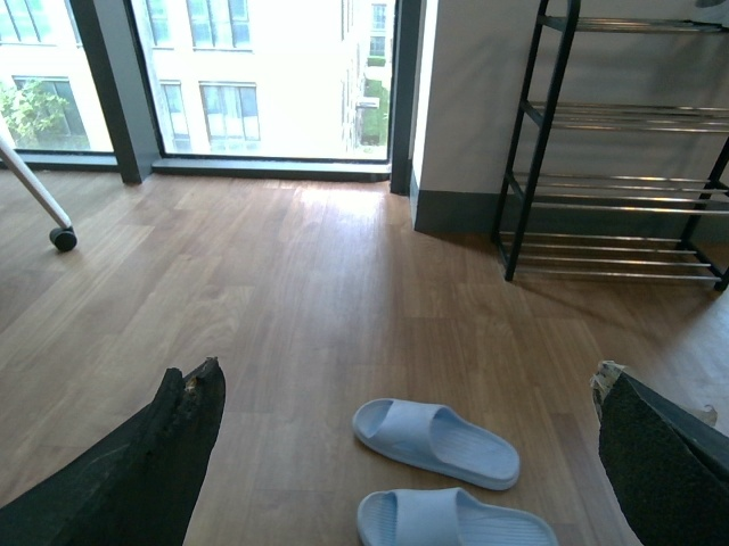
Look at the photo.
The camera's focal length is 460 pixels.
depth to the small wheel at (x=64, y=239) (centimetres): 113.6
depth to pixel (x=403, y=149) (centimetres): 142.0
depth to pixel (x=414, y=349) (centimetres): 83.0
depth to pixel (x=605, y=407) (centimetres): 9.2
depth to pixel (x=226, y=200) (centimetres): 141.6
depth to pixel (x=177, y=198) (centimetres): 142.2
